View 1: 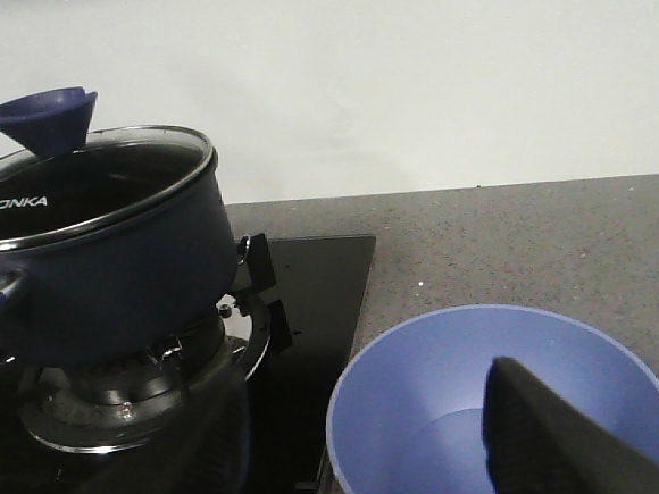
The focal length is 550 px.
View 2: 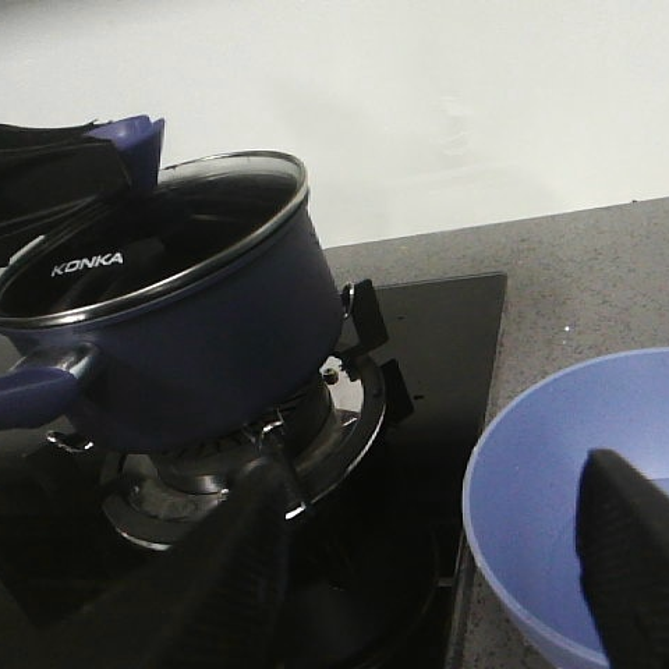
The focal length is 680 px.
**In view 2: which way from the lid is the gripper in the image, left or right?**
right

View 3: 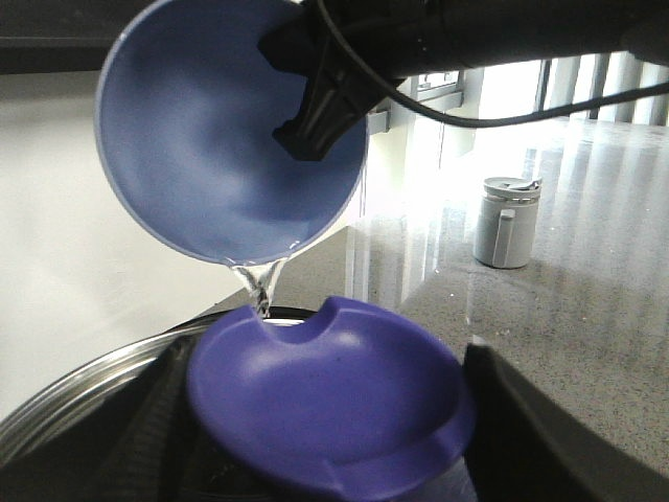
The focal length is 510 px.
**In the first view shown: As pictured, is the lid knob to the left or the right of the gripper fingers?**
left

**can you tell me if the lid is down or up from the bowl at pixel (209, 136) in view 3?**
down

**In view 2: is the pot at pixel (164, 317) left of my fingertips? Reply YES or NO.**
YES.

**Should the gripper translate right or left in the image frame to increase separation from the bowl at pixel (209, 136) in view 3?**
right

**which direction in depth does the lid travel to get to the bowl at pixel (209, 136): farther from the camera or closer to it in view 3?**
farther

